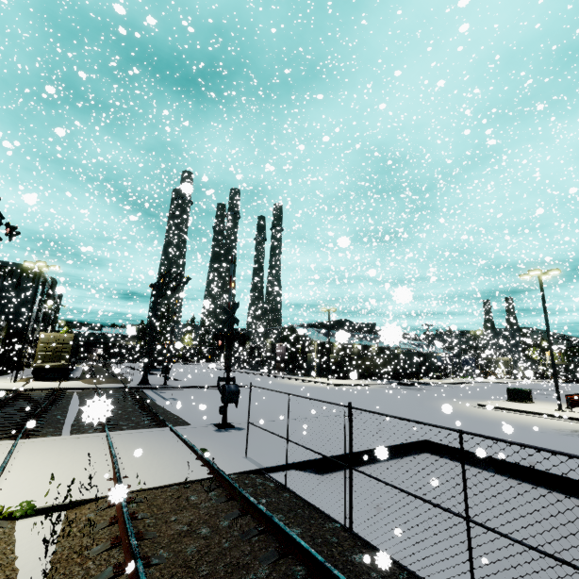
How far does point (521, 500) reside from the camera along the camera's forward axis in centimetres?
779

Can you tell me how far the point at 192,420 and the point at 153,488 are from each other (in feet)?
27.6

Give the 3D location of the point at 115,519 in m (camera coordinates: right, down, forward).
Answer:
(-2.97, 3.94, 5.14)

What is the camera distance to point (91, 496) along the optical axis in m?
5.95

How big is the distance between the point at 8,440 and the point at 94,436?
2.23 metres

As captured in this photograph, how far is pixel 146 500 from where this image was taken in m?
6.00

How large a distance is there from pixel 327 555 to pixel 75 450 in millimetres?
7894

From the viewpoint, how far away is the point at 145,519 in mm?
5296

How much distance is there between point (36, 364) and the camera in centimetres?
2597

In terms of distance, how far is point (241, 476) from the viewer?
739 cm

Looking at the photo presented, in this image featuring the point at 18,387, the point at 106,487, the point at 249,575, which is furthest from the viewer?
the point at 18,387

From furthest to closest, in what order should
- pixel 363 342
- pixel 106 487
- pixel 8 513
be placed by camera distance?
1. pixel 363 342
2. pixel 106 487
3. pixel 8 513

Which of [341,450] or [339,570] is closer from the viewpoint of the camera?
[339,570]

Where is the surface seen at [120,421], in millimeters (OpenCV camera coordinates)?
(-7344, 5766, 13065)

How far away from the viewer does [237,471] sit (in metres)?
7.61

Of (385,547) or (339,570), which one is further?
(385,547)

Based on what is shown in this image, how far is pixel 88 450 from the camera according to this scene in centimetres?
867

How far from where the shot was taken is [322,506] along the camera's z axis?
5.93m

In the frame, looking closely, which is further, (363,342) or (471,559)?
(363,342)

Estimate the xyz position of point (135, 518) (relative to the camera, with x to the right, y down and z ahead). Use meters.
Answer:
(-2.68, 4.00, 5.24)

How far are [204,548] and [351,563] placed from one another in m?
2.19

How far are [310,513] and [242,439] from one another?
5.05 m

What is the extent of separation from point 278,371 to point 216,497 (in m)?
48.2
